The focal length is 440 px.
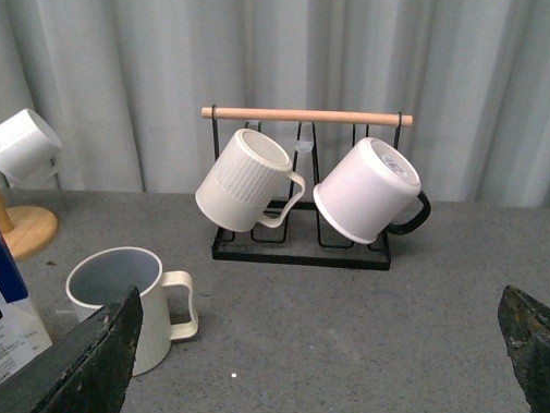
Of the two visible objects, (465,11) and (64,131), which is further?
(64,131)

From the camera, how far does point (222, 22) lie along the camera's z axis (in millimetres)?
569

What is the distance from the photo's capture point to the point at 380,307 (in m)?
0.487

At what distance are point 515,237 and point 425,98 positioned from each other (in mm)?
237

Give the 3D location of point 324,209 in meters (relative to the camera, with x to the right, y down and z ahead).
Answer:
(0.055, 0.004, 0.486)

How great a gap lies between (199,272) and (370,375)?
237 mm

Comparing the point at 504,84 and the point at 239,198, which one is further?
the point at 504,84

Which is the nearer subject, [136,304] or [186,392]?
[136,304]

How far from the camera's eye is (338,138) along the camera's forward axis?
1.938 ft

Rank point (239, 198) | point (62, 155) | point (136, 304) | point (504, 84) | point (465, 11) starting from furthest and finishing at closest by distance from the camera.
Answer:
1. point (62, 155)
2. point (504, 84)
3. point (465, 11)
4. point (239, 198)
5. point (136, 304)

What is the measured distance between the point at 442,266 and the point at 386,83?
0.259m

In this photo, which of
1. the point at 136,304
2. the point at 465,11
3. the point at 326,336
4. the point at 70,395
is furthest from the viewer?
the point at 465,11

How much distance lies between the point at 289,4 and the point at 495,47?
0.275m

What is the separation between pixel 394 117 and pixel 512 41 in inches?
9.20

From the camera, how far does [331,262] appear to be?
544mm

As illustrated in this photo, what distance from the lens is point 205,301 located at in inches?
19.56

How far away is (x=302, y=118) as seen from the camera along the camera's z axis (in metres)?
0.511

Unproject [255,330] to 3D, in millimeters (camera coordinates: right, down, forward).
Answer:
(-21, 131, 460)

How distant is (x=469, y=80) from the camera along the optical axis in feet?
1.954

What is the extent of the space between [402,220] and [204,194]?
0.872 ft

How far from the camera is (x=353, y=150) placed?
0.477 metres

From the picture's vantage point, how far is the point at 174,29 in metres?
0.571

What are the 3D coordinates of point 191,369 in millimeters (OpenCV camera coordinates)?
(-80, 157, 418)
